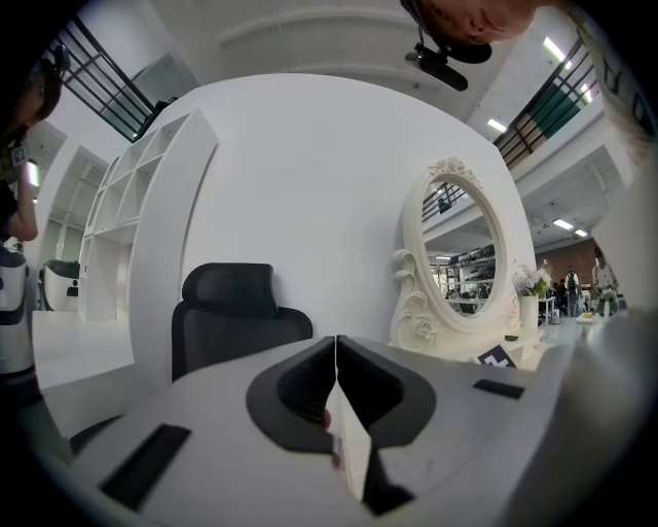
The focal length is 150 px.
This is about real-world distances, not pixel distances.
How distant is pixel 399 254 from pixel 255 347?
1.668 ft

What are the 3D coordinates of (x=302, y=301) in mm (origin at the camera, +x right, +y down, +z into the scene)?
(-100, 132, 511)

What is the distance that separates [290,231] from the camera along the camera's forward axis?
552 mm

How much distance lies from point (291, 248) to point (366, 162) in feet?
1.581

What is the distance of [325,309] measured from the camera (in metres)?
0.505

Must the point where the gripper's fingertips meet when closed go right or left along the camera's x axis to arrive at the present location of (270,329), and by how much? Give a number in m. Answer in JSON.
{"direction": "left", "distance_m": 0.187}

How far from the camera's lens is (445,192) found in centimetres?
53.2

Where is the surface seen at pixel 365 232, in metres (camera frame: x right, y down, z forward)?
(0.119, -0.108, 0.542)

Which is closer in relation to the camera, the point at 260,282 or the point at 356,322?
the point at 260,282

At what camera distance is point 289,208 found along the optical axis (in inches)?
22.29

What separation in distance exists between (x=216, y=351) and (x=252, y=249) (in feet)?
1.219

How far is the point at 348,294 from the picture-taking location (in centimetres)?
51.1

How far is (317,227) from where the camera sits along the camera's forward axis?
1.804ft

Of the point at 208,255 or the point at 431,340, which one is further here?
the point at 208,255

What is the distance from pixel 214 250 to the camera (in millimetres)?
551

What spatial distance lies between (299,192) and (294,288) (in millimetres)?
369

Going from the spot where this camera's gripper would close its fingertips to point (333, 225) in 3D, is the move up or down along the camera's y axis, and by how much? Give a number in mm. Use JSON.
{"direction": "up", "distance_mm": 185}

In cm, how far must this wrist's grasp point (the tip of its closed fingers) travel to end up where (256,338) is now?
40.9

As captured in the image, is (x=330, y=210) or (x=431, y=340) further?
(x=330, y=210)

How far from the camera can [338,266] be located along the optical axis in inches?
20.74

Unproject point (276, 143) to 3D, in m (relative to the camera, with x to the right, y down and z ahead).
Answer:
(-0.276, -0.582, 0.627)

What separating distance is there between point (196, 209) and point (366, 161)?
0.823 meters

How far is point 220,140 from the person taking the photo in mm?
662

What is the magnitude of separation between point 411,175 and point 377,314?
23.08 inches

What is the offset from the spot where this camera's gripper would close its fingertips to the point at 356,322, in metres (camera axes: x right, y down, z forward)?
(0.072, 0.149, 0.385)
